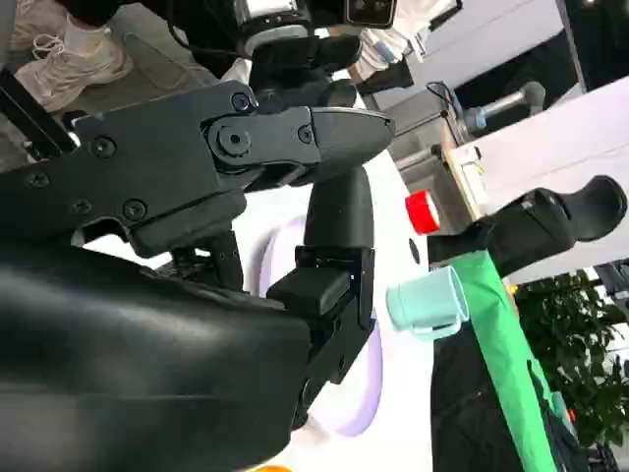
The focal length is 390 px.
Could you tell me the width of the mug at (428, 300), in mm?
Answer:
roughly 111 millimeters
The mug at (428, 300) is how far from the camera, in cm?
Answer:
Around 52.2 centimeters.
